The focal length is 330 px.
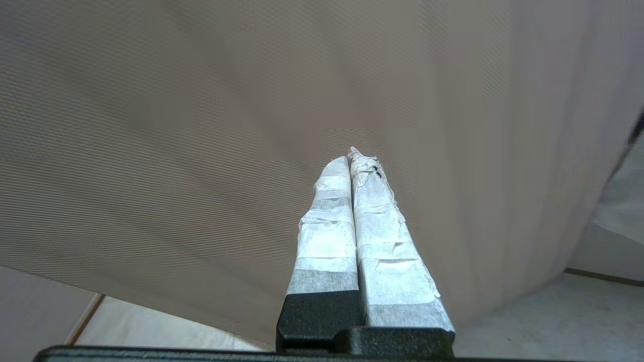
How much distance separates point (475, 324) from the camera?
66.0 centimetres

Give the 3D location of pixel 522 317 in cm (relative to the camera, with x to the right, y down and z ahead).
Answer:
(39.1, 26.3, 63.1)

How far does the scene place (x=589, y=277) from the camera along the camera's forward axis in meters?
0.622

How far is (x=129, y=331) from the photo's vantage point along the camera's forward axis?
100.9 cm

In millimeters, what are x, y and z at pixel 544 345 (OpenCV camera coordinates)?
(408, 299, 594)

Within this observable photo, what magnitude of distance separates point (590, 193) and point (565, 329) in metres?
0.343

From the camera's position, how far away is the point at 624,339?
555 mm

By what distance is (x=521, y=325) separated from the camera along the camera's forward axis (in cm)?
62.5

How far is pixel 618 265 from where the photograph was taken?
52.5 cm

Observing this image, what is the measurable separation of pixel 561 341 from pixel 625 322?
0.108 meters

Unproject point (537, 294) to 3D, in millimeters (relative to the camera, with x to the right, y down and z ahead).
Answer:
(426, 223, 642)

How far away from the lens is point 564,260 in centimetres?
55.3

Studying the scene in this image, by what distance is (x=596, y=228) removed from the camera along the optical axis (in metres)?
0.454

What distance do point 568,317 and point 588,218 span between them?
272 millimetres

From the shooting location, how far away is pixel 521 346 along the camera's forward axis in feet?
1.986

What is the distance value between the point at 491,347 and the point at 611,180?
0.409 metres
